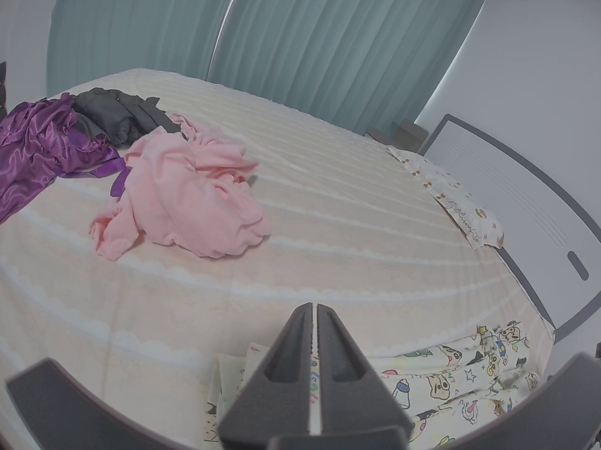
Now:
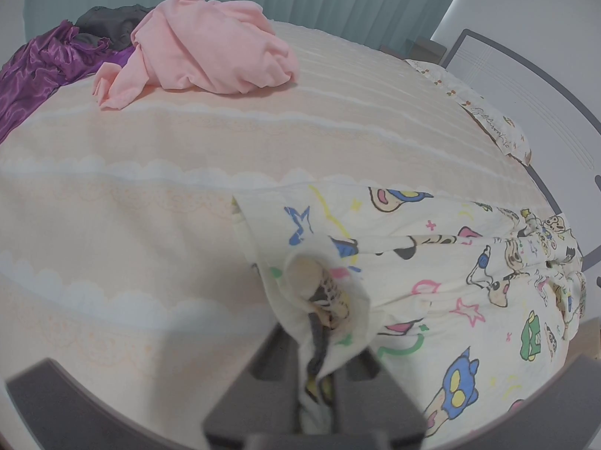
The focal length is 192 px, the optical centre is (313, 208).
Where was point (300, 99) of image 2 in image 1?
[269, 259]
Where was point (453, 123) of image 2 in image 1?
[421, 235]
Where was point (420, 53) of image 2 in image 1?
[403, 136]
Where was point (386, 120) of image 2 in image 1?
[345, 269]
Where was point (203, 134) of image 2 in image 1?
[186, 313]
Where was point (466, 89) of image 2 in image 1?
[442, 180]
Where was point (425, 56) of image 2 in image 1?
[407, 140]
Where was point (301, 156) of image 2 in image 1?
[260, 338]
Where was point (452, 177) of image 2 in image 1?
[396, 325]
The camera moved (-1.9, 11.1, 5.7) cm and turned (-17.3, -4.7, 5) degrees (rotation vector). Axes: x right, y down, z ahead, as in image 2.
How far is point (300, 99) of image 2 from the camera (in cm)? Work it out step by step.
Same point in image 1: (269, 259)
Lens distortion: too large to triangulate
Estimated depth: about 18.7 cm
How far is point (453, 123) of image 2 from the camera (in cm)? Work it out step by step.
Same point in image 1: (421, 235)
Lens distortion: too large to triangulate
Estimated depth: about 37.0 cm
